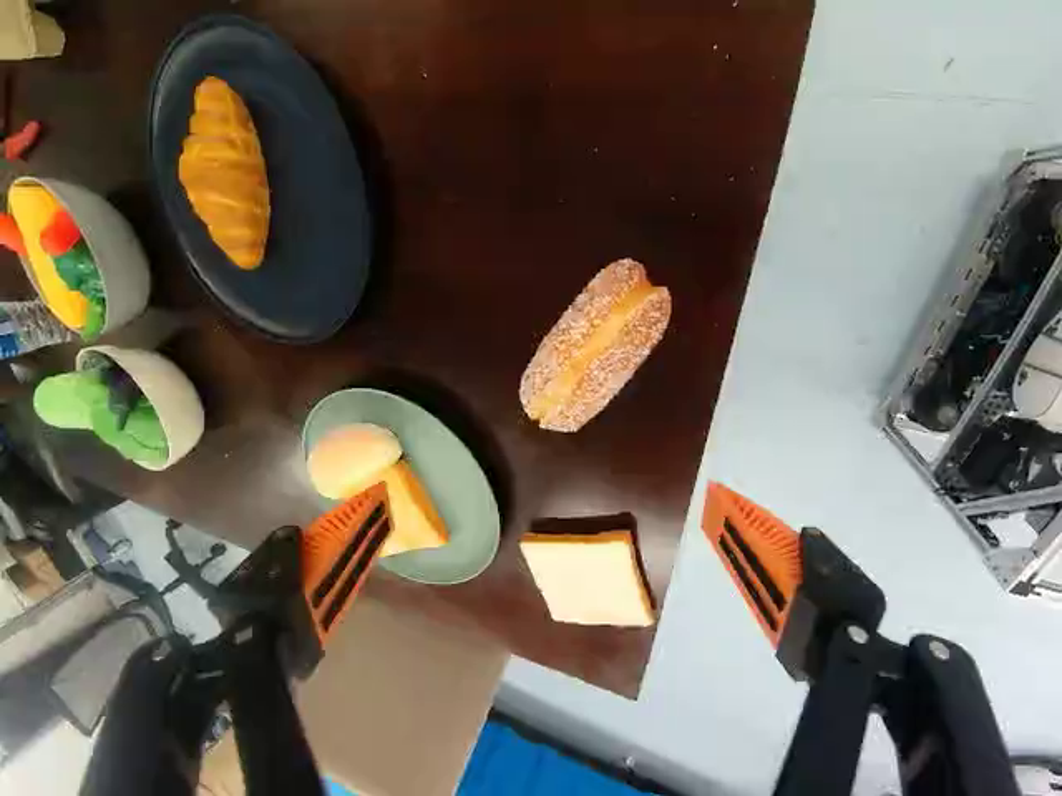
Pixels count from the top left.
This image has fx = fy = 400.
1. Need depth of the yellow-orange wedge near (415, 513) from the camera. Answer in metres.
About 0.422 metres from the camera.
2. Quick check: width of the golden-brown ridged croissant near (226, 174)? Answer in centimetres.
About 6.5 centimetres across.
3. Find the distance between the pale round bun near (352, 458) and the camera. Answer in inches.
14.7 inches or so.
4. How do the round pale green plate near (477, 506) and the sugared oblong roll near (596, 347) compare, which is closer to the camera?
The sugared oblong roll is nearer.
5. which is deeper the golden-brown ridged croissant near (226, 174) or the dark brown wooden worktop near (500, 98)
the golden-brown ridged croissant
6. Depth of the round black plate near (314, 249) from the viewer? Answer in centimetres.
Roughly 34.8 centimetres from the viewpoint.
